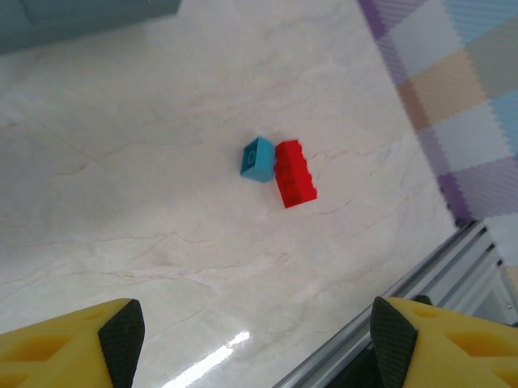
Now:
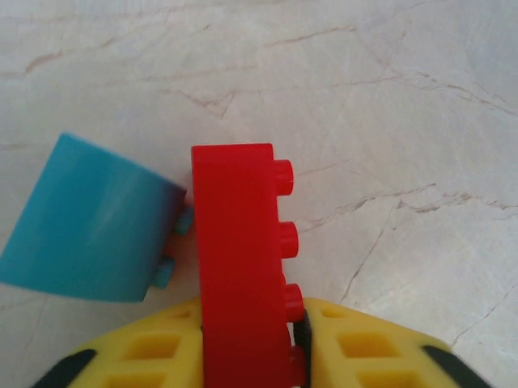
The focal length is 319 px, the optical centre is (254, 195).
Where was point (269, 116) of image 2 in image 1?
[284, 132]
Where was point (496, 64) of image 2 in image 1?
[345, 107]
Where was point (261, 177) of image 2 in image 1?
[297, 143]
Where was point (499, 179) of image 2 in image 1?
[354, 145]
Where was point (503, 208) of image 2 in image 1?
[357, 155]
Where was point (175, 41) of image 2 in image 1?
[255, 112]
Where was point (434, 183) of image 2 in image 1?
[334, 148]
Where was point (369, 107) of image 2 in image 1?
[310, 126]
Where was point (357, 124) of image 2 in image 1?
[308, 132]
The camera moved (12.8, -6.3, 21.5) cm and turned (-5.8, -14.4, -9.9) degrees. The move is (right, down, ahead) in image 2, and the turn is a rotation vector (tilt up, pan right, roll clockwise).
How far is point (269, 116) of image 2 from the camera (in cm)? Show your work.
In image 1: (284, 132)
Lens distortion: small
With the camera's turn undone = (284, 132) rotated by (5.8, 14.4, 9.9) degrees = (385, 107)
Shift in x = 385 - 269 = 116 px
Pixels from centre = 385 - 254 = 131 px
Depth = (focal length · move right - pixels from centre · move ahead) / shift = (319 · 12.8 - 131 · 21.5) / 116 = (4083.2 - 2816.5) / 116 = 1266.7 / 116 = 10.9 cm
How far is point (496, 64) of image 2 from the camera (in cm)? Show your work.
In image 1: (345, 107)
Lens distortion: small
With the camera's turn undone = (345, 107) rotated by (5.8, 14.4, 9.9) degrees = (465, 85)
Shift in x = 465 - 496 = -31 px
Pixels from centre = 465 - 254 = 211 px
Depth = (focal length · move right - pixels from centre · move ahead) / shift = (319 · 12.8 - 211 · 21.5) / (-31) = (4083.2 - 4536.5) / (-31) = -453.3 / (-31) = 14.6 cm
